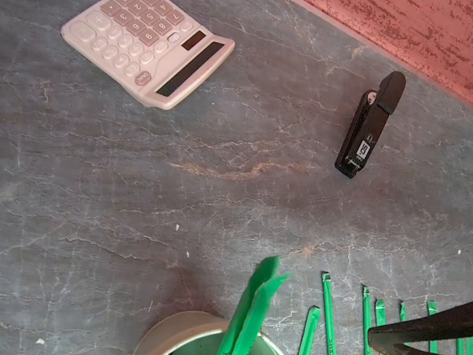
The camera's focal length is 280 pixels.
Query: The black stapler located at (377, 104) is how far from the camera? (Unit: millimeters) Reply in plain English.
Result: The distance from the camera to the black stapler located at (377, 104) is 381 millimeters.
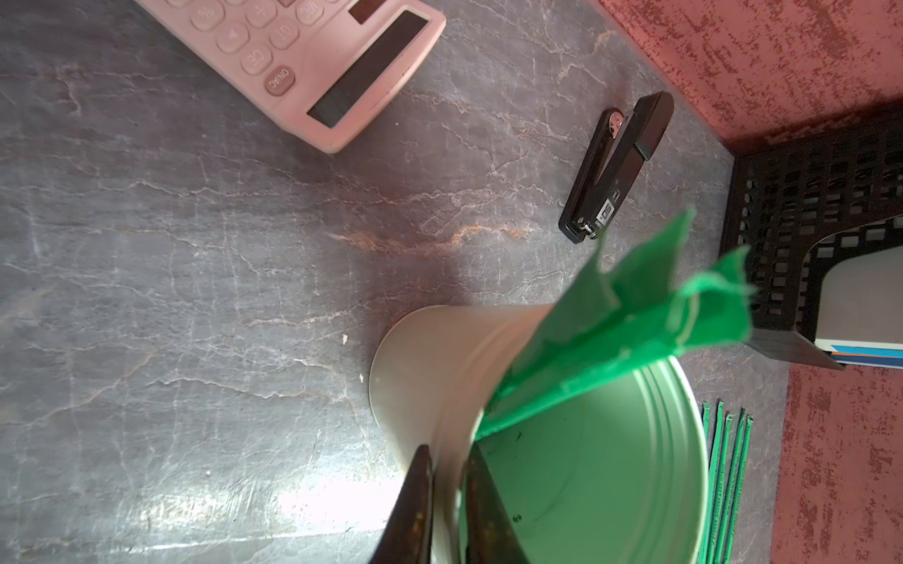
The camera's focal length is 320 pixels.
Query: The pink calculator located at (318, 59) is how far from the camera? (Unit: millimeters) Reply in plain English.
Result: The distance from the camera to the pink calculator located at (318, 59) is 182 millimeters.
